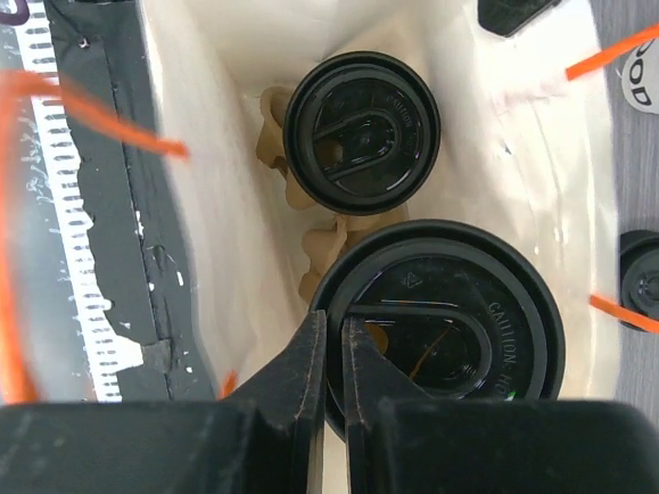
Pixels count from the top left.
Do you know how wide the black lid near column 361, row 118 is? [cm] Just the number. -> 8.1
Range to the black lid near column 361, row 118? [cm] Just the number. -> 22.9
